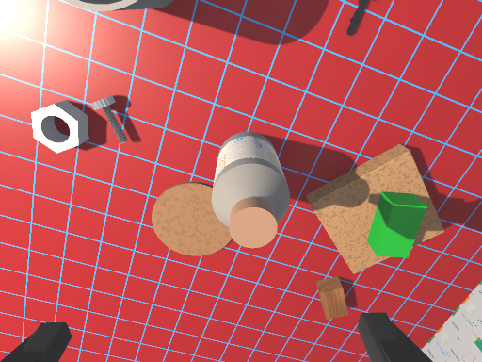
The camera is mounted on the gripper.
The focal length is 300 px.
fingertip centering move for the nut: 6.3 inches left and 0.3 inches up
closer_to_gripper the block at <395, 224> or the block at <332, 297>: The block at <395, 224>
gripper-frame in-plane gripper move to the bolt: 4.1 inches left and 0.9 inches up
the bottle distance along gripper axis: 4.2 inches
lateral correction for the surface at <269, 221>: Right
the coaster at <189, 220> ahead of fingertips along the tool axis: 7.9 inches
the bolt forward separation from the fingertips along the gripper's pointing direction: 7.7 inches
